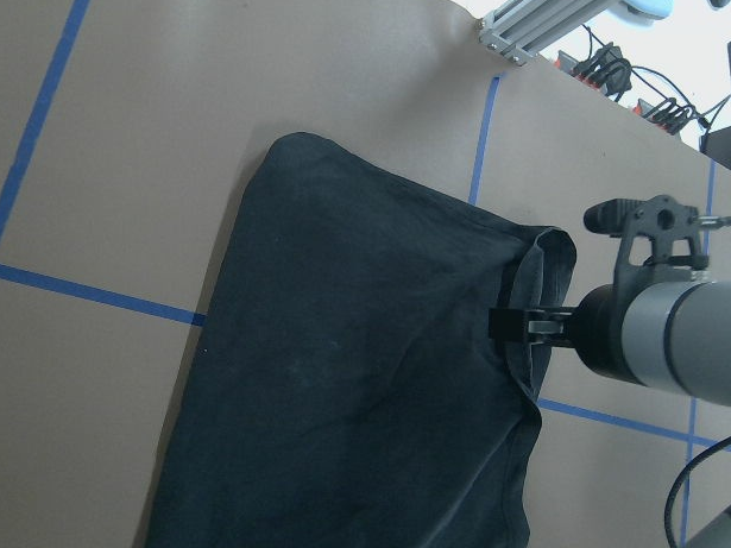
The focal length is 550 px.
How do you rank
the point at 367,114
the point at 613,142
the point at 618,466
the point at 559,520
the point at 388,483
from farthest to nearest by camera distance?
the point at 613,142
the point at 618,466
the point at 559,520
the point at 367,114
the point at 388,483

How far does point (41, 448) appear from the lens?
0.395m

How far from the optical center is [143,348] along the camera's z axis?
0.432 m

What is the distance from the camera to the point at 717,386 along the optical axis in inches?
12.06

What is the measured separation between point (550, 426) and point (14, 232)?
0.541 m

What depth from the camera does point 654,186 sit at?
0.738 metres

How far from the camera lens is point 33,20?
424mm

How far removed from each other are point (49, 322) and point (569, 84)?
0.623 metres

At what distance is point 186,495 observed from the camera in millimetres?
431

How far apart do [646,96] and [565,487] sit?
641 millimetres

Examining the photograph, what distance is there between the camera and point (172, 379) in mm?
439

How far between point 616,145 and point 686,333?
0.462 m

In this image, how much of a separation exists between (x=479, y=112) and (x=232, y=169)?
0.291m

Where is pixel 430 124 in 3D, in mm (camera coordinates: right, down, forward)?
(69, -158, 582)

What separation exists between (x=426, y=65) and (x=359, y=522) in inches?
18.01

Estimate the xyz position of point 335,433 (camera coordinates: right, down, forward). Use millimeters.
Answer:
(-26, 141, 489)

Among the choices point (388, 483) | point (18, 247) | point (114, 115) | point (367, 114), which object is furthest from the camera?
point (367, 114)

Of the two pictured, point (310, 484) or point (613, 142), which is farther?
point (613, 142)

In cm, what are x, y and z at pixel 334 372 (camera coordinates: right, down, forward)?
(-2.8, 8.8, 49.3)

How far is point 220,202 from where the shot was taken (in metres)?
0.473

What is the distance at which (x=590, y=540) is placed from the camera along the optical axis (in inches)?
24.23

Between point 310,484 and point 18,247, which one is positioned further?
point 310,484

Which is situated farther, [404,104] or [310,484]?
[404,104]
